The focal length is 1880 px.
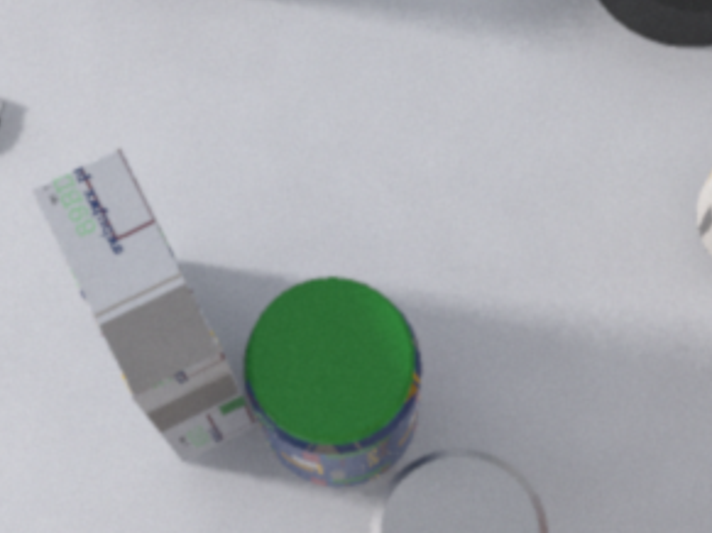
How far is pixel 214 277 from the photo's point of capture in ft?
2.99

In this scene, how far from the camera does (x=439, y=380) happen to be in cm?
89.7

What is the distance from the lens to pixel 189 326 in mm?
723

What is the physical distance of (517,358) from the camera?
89.9 centimetres

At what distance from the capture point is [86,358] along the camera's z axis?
2.963ft

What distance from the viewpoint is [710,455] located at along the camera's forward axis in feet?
2.91

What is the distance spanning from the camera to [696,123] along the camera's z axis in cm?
92.6

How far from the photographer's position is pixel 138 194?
736 millimetres
